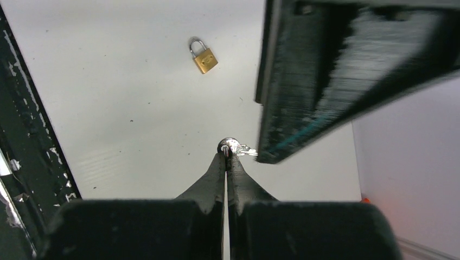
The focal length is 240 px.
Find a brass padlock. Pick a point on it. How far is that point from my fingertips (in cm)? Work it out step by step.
Where the fingertips would meet: at (226, 157), depth ≈ 15.0 cm
Brass padlock: at (205, 59), depth ≈ 41.1 cm
Ahead = object depth − fingertip depth = 41.1 − 15.0 = 26.1 cm
Right of the fingertips ≈ -4.0 cm
Down from the fingertips ≈ -14.2 cm
Total distance = √(ahead² + right² + down²) = √(26.1² + (-4.0)² + (-14.2)²) = 30.0 cm
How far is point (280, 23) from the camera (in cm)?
7.6
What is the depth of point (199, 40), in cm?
40.9
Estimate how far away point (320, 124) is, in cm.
10.4
